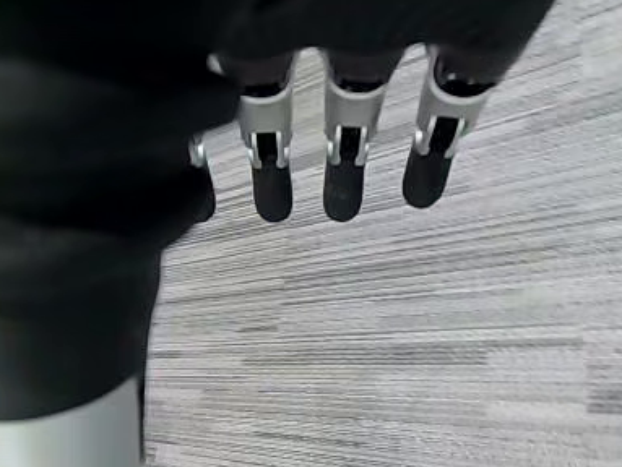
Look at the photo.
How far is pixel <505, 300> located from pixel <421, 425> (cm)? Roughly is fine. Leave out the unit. 19
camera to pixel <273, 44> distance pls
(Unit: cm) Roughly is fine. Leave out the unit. 7
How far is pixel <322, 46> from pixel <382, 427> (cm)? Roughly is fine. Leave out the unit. 70
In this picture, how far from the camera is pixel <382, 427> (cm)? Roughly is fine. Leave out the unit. 70
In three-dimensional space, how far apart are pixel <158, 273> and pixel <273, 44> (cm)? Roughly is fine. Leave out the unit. 3
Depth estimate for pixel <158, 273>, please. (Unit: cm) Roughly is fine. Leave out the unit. 7
